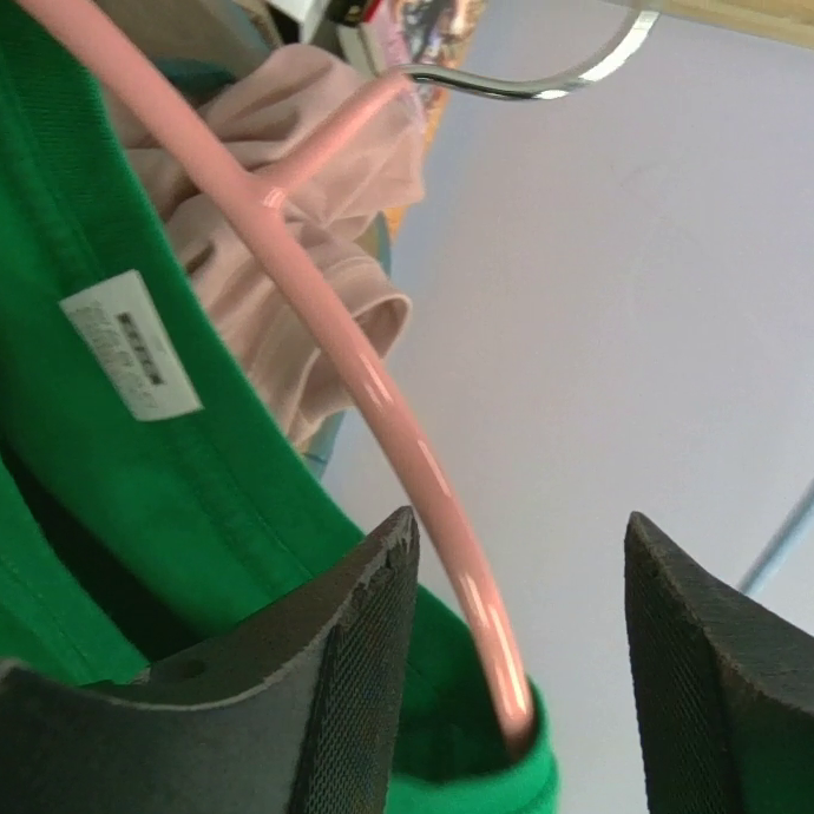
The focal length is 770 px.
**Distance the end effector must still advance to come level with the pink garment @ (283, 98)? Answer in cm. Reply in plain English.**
Around 25.8 cm to go.

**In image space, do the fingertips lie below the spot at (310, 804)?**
No.

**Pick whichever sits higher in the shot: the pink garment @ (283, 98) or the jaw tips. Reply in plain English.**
In the shot, the pink garment @ (283, 98) appears higher than the jaw tips.

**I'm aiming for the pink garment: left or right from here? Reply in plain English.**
The answer is left.

